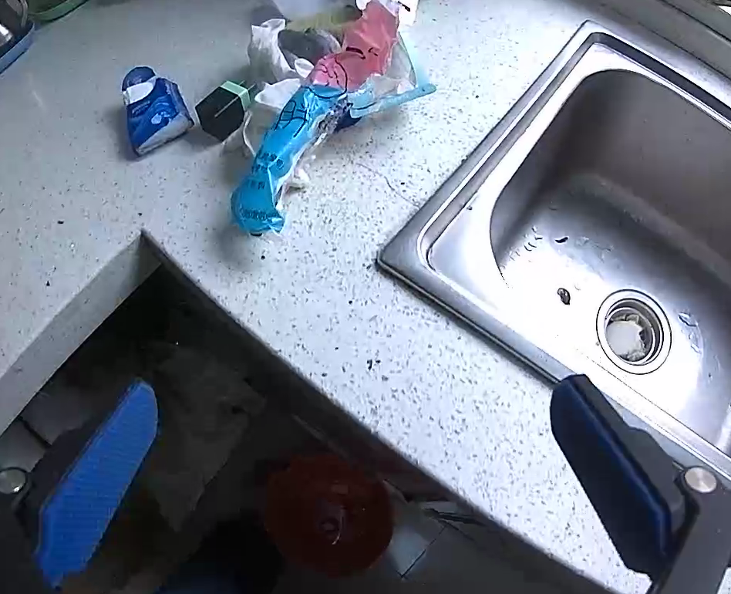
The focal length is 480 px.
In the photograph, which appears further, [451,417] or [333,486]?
[333,486]

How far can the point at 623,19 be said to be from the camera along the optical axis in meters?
0.446

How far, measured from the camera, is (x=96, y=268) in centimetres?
30.4

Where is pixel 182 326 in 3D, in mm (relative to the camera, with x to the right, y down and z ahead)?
(-296, 53, 727)

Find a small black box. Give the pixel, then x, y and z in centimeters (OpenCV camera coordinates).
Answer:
[219, 109], at (-11.4, -14.3, 33.3)

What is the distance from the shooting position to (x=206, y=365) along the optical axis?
30.11 inches

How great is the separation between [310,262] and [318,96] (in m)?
0.112

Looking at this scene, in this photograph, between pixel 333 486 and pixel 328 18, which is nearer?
pixel 328 18

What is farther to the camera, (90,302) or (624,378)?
(624,378)

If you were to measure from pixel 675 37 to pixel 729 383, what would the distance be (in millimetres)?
428

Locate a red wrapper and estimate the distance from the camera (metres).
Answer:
(372, 43), 0.298 metres

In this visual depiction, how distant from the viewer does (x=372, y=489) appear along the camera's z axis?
779 mm

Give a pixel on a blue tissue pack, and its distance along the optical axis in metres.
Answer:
(149,113), 0.339 metres

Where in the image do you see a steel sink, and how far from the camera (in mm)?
(661, 221), 522 mm

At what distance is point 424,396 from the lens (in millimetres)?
265

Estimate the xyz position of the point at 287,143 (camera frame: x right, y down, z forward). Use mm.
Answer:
(-49, -96, 282)

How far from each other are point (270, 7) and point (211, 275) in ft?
1.112

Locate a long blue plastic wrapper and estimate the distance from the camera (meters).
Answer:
(267,165), 0.275 meters

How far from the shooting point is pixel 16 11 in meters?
0.403

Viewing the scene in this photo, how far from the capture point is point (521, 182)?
0.395 meters

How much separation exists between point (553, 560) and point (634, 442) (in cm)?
19.7

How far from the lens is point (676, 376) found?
18.06 inches
